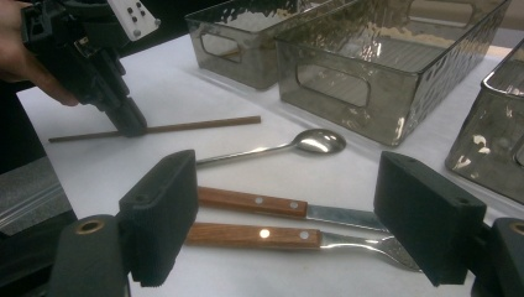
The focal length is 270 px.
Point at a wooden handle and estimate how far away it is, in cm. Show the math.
Location: (208, 234)
Edges: (252, 247), (254, 227)
Size in the image = √((254 − 252)² + (247 − 227)²) = 20 px
Physical size ≈ 1.3 cm
Distance from the camera = focal length × physical size ÷ size in the image = 270 × 1.3 ÷ 20 = 17.6 cm
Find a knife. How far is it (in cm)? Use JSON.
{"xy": [216, 198], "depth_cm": 21.5}
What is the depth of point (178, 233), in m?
0.08
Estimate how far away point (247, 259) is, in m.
0.19
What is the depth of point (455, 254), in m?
0.07
